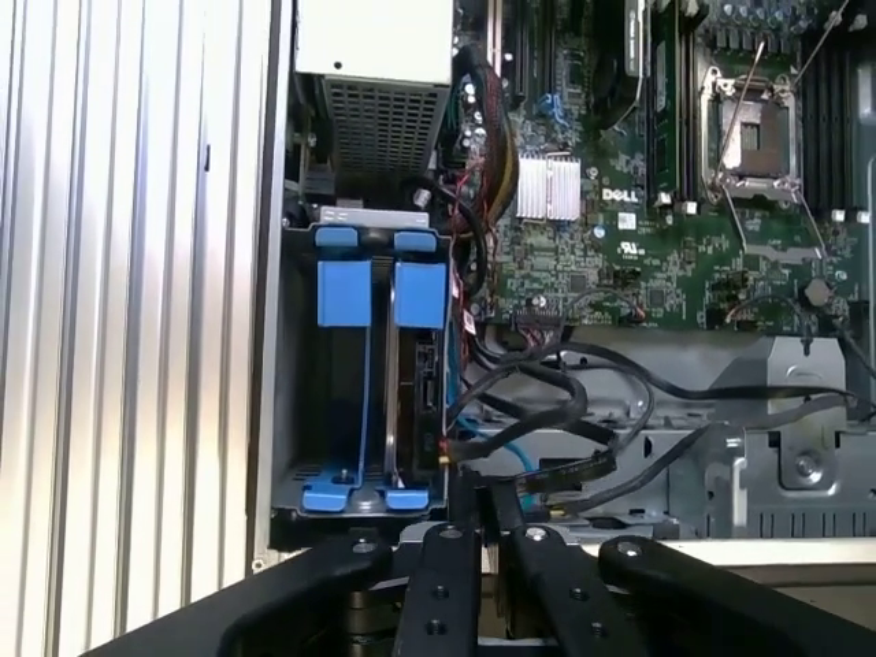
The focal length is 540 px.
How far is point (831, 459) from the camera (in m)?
0.306
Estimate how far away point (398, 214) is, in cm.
22.2
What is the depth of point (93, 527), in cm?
33.0
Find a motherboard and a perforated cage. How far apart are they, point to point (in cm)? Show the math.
Motherboard: at (694, 222), depth ≈ 39.0 cm
Perforated cage: at (388, 123), depth ≈ 25.5 cm
Offset in the image plane ≈ 21.0 cm
Depth offset = 39.0 - 25.5 = 13.5 cm
Total distance = √(offset in the image plane² + depth offset²) = √(21.0² + 13.5²) = 25.0 cm
